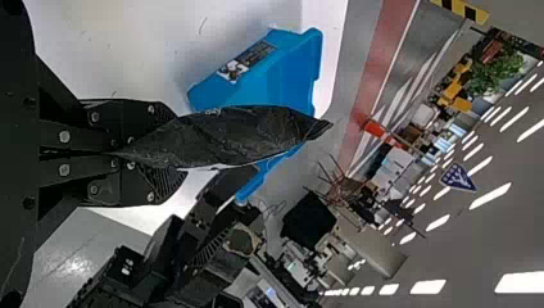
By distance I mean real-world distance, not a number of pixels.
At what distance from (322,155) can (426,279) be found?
3.137m

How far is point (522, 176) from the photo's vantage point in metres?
4.692

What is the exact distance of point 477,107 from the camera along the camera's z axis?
8.952 meters

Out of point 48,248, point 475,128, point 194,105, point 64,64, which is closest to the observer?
point 64,64

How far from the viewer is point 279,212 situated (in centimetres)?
441.7

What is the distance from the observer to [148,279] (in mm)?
257

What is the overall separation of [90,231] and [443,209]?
24.204 feet

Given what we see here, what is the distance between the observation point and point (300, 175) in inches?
160.59

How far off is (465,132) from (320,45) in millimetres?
10701

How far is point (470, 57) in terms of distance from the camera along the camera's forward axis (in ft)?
28.141

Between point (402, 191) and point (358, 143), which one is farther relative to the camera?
point (402, 191)

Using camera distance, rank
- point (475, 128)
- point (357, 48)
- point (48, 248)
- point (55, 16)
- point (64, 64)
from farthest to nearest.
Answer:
1. point (475, 128)
2. point (357, 48)
3. point (48, 248)
4. point (64, 64)
5. point (55, 16)

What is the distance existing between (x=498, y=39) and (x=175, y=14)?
34.107 feet

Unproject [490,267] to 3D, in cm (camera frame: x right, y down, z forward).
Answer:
(289.2, 152.2, 364.2)

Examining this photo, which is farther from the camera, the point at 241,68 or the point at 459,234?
the point at 459,234

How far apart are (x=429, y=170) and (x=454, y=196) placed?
2.767 meters

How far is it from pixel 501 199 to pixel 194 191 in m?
5.892

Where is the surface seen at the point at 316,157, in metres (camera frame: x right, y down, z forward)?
(0.642, 0.063, 4.072)

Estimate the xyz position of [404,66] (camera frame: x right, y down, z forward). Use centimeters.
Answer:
(213.2, -140.1, 444.7)

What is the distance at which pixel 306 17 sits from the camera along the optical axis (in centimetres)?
48.8

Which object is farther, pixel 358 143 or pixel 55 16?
pixel 358 143

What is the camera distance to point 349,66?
2871 millimetres

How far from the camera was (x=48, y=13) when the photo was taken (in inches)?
8.97
